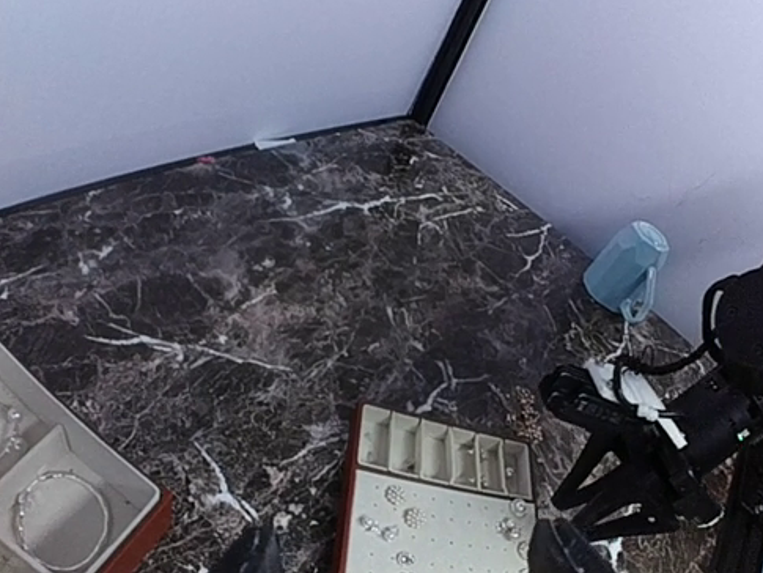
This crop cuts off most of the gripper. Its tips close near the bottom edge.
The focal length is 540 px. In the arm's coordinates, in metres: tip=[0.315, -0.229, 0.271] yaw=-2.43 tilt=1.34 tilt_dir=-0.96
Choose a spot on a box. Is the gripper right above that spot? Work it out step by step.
Box: at (96, 517)
Spot straight below the gripper: below the picture
Gap right in the picture ≈ -0.107 m
Gap up in the picture ≈ 0.081 m
Picture right, in the arm's axes = (cos(yaw), sin(yaw)) = (cos(-2.43), sin(-2.43)) = (-0.757, -0.653)
Picture up, in the arm's axes = (-sin(yaw), cos(yaw)) = (0.653, -0.757)
Move = gap right * picture right + gap up * picture up = -0.107 * (-0.757, -0.653) + 0.081 * (0.653, -0.757) = (0.134, 0.009) m
Target = tip + move = (0.315, -0.229) + (0.134, 0.009) = (0.449, -0.220) m
Length of the move = sqrt(0.134^2 + 0.009^2) = 0.134 m
Lined up (within 0.02 m)? 0.134 >= 0.02, so no
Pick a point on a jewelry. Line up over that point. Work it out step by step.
Jewelry: at (11, 443)
Spot straight below the gripper: below the picture
Gap right in the picture ≈ -0.178 m
Gap up in the picture ≈ 0.107 m
Picture right, in the arm's axes = (cos(yaw), sin(yaw)) = (cos(-2.43), sin(-2.43)) = (-0.757, -0.653)
Picture up, in the arm's axes = (-sin(yaw), cos(yaw)) = (0.653, -0.757)
Move = gap right * picture right + gap up * picture up = -0.178 * (-0.757, -0.653) + 0.107 * (0.653, -0.757) = (0.205, 0.035) m
Target = tip + move = (0.315, -0.229) + (0.205, 0.035) = (0.520, -0.194) m
Length of the move = sqrt(0.205^2 + 0.035^2) = 0.208 m
Lined up before moving (within 0.02 m)? 0.208 >= 0.02, so no
